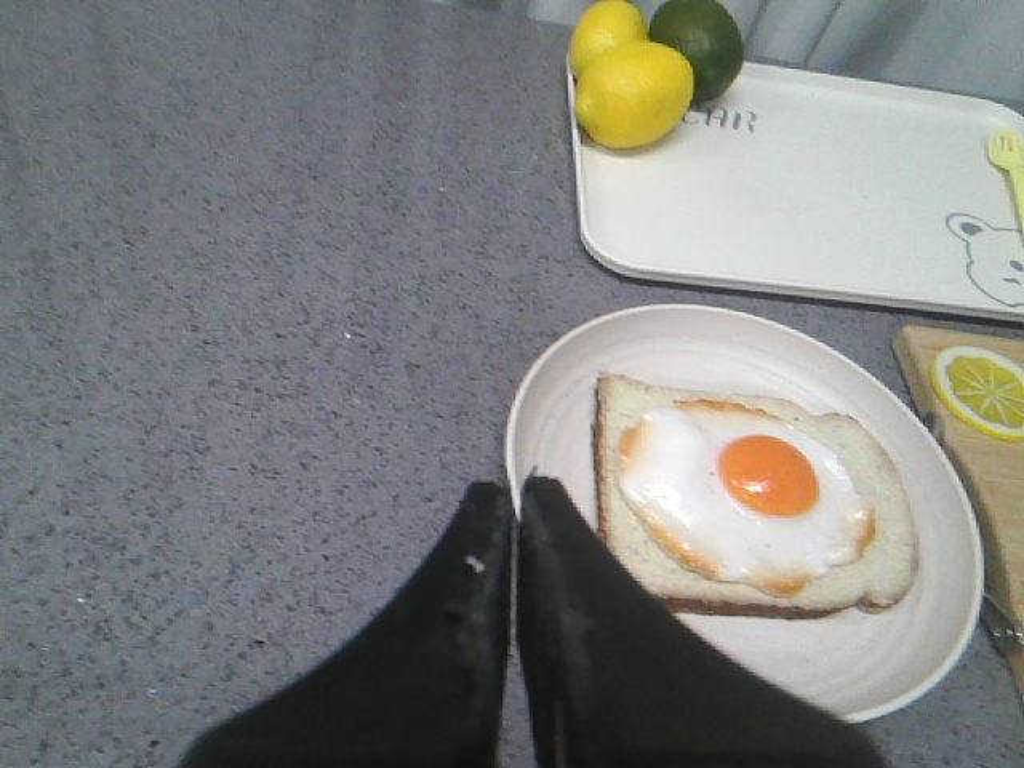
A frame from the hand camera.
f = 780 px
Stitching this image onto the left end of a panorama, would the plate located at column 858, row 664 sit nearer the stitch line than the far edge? Yes.
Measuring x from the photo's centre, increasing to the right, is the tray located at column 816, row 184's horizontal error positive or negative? Positive.
